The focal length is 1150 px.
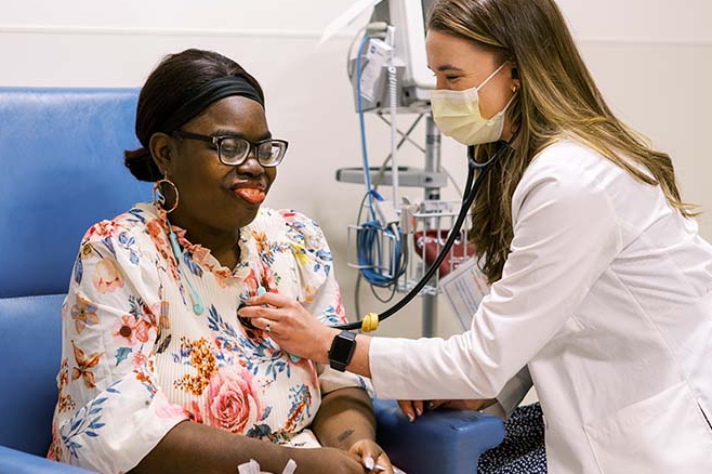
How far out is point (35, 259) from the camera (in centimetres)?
205

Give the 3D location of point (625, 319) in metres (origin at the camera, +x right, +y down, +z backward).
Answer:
(0.42, 0.13, -1.82)

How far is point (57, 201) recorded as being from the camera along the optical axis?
208cm

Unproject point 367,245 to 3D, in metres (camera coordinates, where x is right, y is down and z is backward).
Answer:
(0.03, 0.02, -2.63)

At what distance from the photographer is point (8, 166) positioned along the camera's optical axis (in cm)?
204

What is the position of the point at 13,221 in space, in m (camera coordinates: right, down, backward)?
(-0.61, -0.03, -2.04)

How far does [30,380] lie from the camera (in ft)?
6.63

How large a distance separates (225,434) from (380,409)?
39 centimetres

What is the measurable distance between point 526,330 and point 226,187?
52 cm

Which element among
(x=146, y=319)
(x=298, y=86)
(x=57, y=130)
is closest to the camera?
(x=146, y=319)

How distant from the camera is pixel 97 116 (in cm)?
216

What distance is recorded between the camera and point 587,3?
306 cm

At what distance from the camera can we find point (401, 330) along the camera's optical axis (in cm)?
284

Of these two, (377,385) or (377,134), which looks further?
(377,134)

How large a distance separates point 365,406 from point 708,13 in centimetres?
185

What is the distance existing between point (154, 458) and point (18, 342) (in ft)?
1.51

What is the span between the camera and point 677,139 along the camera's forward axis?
3258mm

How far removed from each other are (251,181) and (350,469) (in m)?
0.49

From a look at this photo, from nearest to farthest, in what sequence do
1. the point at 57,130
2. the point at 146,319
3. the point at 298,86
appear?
the point at 146,319, the point at 57,130, the point at 298,86

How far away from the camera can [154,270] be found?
1.80 metres

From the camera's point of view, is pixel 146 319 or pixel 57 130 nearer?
pixel 146 319

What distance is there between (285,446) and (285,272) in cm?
36
